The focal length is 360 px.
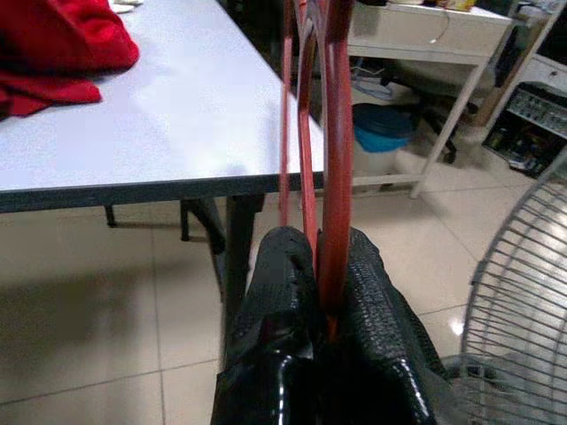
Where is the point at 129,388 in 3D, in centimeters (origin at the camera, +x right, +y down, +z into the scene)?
(-33.8, 39.9, 79.8)

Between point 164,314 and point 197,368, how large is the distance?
0.170 m

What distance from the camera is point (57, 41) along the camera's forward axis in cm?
27.6

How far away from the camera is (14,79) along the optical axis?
0.882 feet

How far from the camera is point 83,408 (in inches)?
30.14

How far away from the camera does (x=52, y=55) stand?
0.280 m

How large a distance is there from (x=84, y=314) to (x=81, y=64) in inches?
30.90

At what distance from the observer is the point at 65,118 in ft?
0.869

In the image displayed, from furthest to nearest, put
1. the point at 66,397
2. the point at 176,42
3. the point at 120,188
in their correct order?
1. the point at 66,397
2. the point at 176,42
3. the point at 120,188

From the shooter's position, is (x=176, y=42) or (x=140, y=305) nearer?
(x=176, y=42)

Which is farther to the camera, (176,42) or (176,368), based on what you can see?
(176,368)

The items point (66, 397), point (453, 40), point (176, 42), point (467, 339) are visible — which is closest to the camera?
point (467, 339)

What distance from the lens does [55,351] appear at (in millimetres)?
832

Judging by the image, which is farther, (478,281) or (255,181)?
(478,281)

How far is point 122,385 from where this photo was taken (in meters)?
0.801

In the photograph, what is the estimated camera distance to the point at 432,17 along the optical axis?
968 millimetres

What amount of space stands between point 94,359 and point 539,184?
91.9 cm

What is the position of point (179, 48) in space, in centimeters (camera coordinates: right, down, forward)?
(-11.8, -19.0, 41.4)

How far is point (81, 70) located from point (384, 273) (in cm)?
33.8

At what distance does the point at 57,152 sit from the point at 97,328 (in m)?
0.787

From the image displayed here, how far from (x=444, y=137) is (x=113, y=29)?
124.4 cm

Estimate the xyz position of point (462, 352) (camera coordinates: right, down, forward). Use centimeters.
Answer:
(16.9, 13.2, 32.8)

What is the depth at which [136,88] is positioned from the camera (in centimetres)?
32.0
